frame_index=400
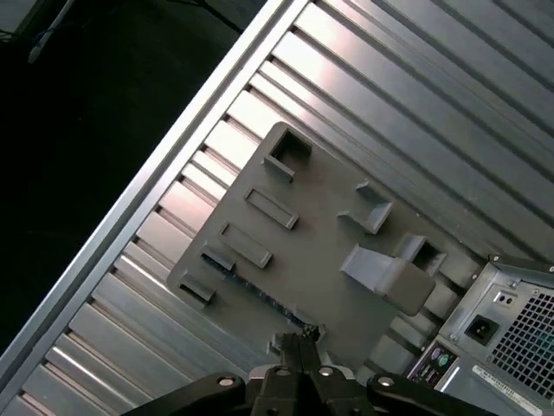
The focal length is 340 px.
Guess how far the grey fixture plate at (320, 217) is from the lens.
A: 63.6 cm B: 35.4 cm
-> B
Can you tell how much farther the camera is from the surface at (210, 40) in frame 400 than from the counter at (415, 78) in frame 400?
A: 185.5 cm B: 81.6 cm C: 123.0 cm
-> B
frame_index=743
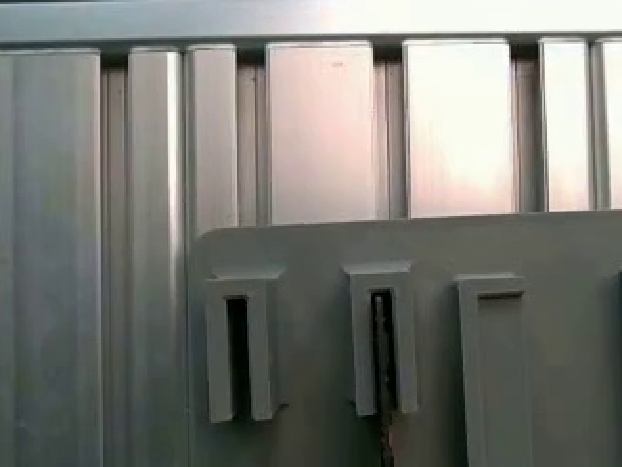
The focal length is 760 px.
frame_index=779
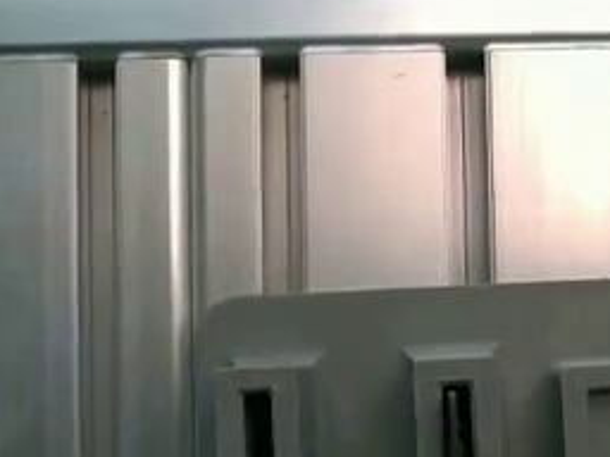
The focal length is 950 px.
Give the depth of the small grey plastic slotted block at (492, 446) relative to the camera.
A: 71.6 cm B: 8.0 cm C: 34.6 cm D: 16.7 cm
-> D
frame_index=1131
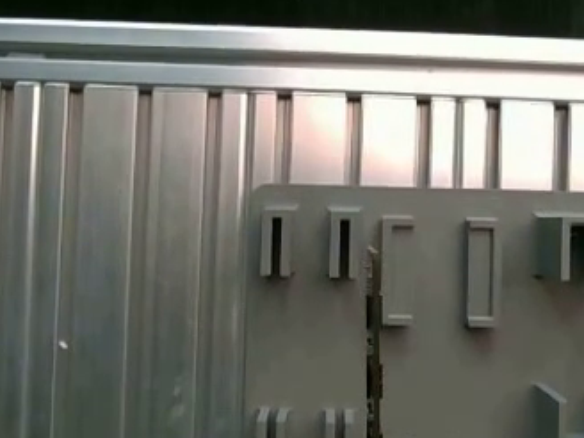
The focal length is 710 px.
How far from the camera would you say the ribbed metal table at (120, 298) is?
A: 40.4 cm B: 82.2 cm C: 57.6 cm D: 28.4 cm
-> A
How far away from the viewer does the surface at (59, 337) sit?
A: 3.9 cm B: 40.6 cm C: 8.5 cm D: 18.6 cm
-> B
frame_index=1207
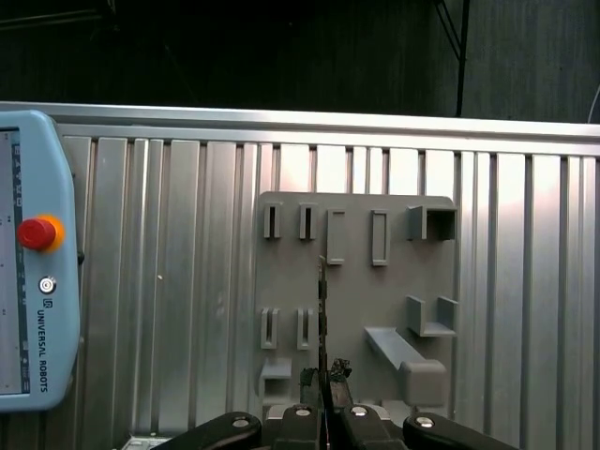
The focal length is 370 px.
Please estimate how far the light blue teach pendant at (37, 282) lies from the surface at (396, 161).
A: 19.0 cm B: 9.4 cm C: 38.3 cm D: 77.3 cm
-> C
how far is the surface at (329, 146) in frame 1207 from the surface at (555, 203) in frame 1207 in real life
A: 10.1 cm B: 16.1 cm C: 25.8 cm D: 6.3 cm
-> C
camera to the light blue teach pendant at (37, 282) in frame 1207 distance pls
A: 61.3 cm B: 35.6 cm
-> B
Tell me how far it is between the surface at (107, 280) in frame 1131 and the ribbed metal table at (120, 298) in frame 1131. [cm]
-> 1.2 cm
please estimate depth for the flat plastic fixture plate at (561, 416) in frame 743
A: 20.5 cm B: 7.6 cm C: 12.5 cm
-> A
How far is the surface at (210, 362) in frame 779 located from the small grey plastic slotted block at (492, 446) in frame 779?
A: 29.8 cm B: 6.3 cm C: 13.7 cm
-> B
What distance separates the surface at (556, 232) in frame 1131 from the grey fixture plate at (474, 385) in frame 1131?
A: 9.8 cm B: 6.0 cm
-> A
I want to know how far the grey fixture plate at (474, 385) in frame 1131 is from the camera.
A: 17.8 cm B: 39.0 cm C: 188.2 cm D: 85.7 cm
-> B
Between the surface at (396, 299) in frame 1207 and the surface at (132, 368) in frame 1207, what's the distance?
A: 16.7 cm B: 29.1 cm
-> B
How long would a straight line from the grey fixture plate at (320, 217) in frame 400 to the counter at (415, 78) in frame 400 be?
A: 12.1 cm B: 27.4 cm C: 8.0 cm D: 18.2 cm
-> D
